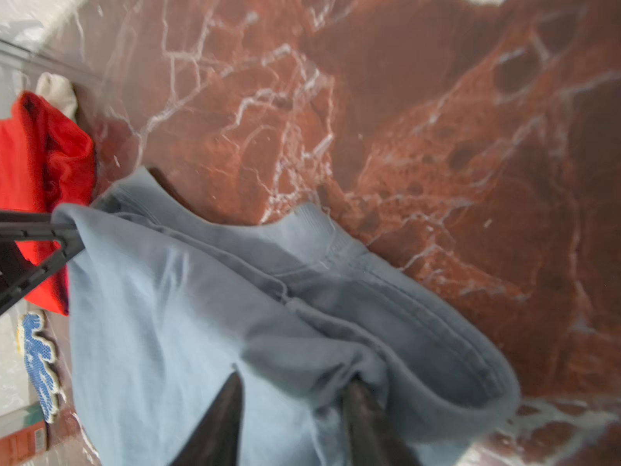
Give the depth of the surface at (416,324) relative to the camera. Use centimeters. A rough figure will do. About 10 centimeters from the camera.
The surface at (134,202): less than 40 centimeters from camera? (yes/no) yes
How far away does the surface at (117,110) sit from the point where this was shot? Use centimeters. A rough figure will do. It's about 23 centimeters away.
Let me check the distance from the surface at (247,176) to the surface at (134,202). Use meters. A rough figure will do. roughly 0.11 meters
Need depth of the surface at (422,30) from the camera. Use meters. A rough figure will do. Close to 0.10 meters.
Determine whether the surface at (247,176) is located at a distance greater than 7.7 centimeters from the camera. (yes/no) yes
